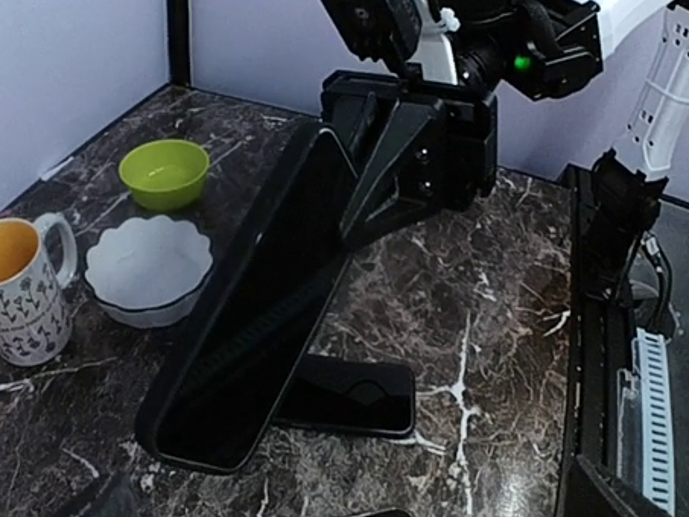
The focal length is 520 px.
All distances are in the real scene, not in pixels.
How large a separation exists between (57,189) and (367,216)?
0.560 metres

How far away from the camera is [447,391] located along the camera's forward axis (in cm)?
47.8

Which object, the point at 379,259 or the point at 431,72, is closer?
the point at 431,72

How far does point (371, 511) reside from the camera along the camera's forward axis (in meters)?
0.387

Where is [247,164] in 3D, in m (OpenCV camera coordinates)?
(-0.136, -0.129, 0.710)

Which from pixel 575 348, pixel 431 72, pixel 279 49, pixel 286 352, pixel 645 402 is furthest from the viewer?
pixel 279 49

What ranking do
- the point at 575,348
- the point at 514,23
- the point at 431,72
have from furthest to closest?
the point at 575,348 > the point at 514,23 > the point at 431,72

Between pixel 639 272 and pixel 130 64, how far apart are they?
0.851 m

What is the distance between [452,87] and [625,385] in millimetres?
403

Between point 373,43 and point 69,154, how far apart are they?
0.657 metres

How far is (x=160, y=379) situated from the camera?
173mm

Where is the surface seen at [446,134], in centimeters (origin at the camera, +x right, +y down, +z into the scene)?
(5.2, -6.3, 25.9)

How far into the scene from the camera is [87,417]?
0.413m

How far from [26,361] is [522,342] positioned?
49.8cm

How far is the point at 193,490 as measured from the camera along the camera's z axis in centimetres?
38.3

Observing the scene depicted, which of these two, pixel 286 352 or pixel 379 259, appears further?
pixel 379 259

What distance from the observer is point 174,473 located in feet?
1.281

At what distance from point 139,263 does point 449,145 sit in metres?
0.396

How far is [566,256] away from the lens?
63.5 cm

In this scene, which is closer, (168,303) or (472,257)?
(168,303)

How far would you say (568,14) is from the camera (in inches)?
12.51

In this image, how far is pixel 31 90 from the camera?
0.600 meters

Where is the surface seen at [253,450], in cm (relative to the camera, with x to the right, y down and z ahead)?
(-4.0, 8.5, 21.8)
